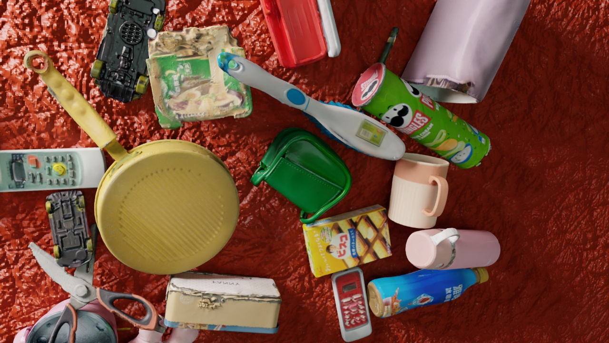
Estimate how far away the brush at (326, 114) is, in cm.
59.8
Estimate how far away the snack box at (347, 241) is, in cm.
72.6
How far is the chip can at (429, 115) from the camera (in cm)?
68.3
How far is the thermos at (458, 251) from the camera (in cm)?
71.3
